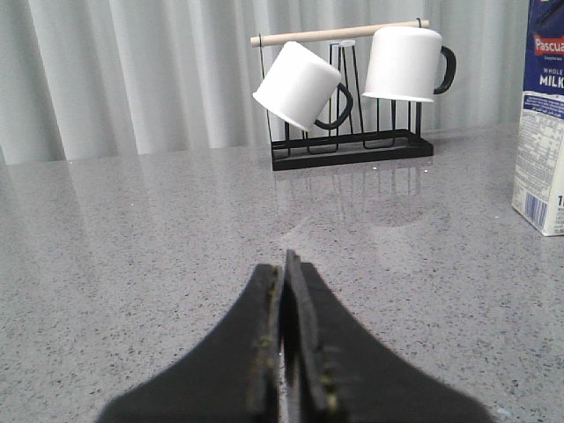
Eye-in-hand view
Next, the distance between the spot at (530,312) and the spot at (160,378). (Unit: inches)

Looks like 11 inches.

dist the spot at (371,296) to the spot at (415,338)? (Unit: inches)

Best guess: 2 inches.

Which has the larger depth value, the spot at (2,324) or the spot at (530,312)?

The spot at (2,324) is more distant.

How far back from the lens is the spot at (371,296)? (Unit: inches)

It's about 12 inches away.

What depth does the camera see the spot at (486,116) at? (Unit: inches)

The camera is 31 inches from the spot at (486,116).

Is it the case that the spot at (479,329) is closer to the camera than the spot at (160,378)?

no

i need the depth for the spot at (415,338)
(Unit: inches)

The depth is 10 inches.

